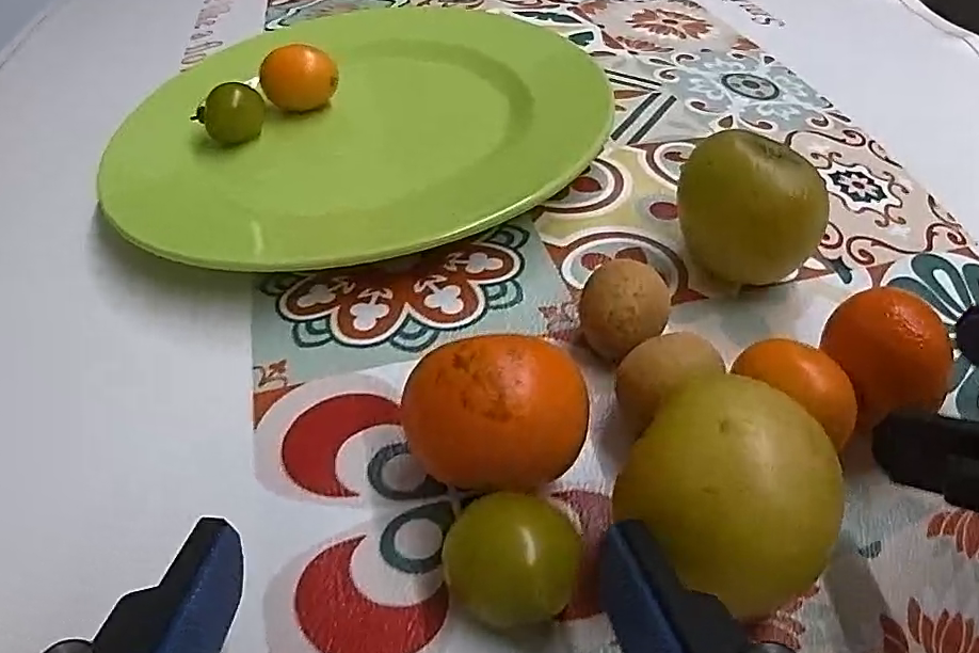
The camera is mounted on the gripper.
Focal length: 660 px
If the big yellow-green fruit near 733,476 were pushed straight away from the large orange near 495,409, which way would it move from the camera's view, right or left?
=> Right.
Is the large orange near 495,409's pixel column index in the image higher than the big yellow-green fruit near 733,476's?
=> No.
